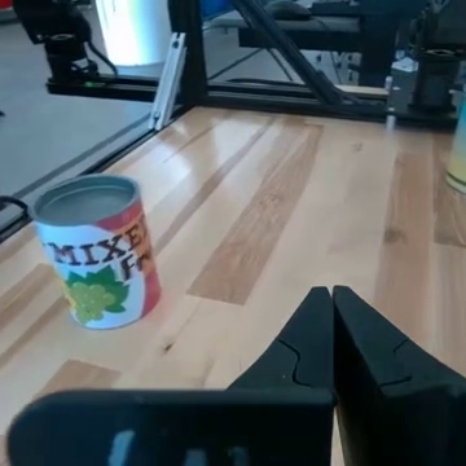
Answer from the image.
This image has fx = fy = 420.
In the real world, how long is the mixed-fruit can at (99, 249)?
around 102 millimetres
